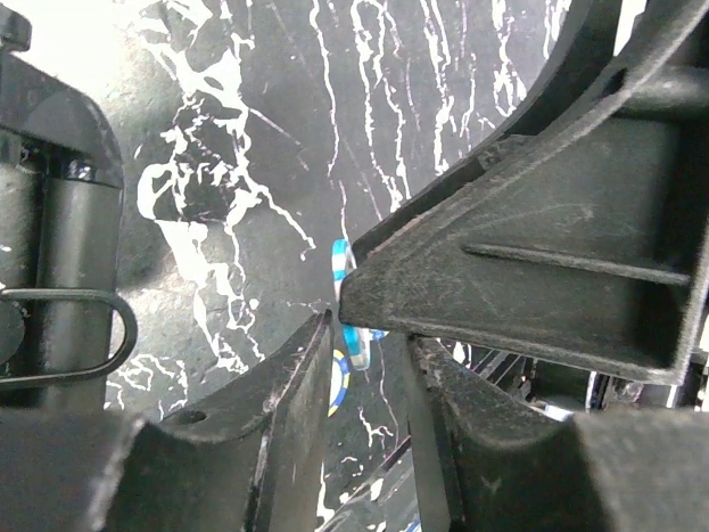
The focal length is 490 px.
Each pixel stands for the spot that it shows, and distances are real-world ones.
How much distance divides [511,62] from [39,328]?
358 mm

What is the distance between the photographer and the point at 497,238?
0.383 feet

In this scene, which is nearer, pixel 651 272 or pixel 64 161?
pixel 651 272

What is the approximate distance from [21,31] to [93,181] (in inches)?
1.79

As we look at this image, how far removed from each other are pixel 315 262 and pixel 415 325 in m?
0.134

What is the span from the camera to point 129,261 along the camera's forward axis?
18.3cm

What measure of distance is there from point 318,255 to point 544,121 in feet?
0.432

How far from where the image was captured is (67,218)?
0.145m

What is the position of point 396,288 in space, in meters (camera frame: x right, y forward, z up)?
(0.011, 0.123, -0.006)

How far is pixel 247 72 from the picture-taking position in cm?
20.9

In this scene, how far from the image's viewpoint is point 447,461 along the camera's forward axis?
0.052 m

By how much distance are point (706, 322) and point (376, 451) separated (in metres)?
0.235

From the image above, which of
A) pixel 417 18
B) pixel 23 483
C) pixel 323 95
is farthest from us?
pixel 417 18

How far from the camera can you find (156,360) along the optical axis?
0.195 m

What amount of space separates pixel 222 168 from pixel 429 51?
0.163 meters

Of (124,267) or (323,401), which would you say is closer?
(323,401)

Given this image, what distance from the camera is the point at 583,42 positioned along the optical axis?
14.6 centimetres

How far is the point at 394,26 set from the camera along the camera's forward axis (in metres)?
0.272

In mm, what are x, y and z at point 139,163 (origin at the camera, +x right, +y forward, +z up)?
(-78, 181, 37)

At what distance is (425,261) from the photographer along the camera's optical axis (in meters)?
0.120

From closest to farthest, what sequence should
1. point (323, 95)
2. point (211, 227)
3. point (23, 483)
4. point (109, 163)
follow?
point (23, 483) < point (109, 163) < point (211, 227) < point (323, 95)

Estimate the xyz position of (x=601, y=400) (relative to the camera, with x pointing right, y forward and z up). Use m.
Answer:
(0.213, 0.414, -0.116)

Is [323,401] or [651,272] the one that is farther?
[323,401]
